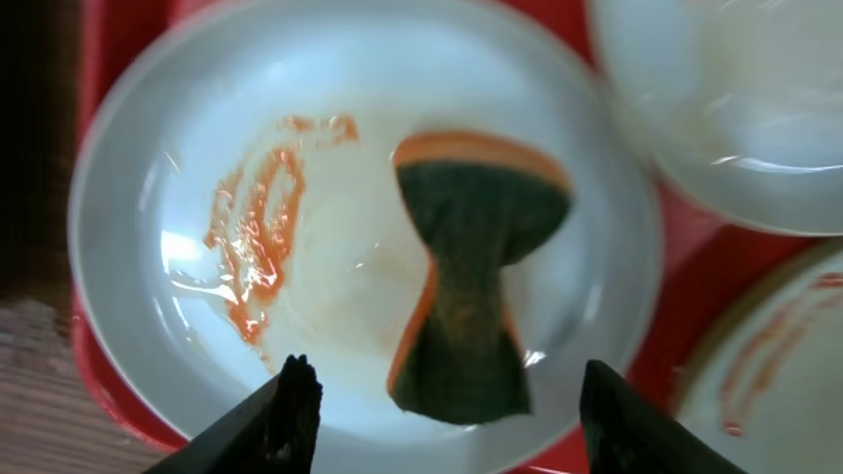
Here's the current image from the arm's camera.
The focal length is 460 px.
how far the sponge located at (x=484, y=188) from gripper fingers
approx. 2.1 inches

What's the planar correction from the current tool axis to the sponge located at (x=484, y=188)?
right 0.4 inches, up 1.1 inches

